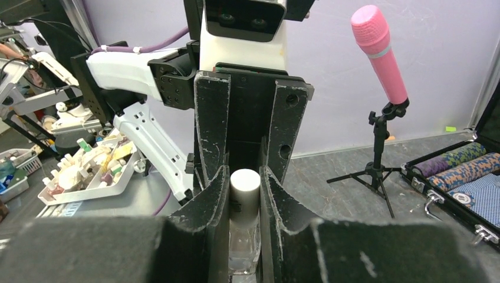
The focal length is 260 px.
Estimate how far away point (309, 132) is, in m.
0.789
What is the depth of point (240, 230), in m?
0.135
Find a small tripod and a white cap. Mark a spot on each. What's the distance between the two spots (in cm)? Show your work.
Small tripod: pixel (392, 111), depth ~ 47.0 cm
White cap: pixel (245, 178), depth ~ 12.6 cm
Gap in the image plane ~ 27.9 cm
Depth gap = 47.0 - 12.6 = 34.4 cm
Total distance = sqrt(gap in the image plane**2 + depth gap**2) = sqrt(27.9**2 + 34.4**2) = 44.3 cm
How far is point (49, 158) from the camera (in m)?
2.645
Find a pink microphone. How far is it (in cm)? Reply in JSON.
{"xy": [370, 26], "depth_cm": 34.4}
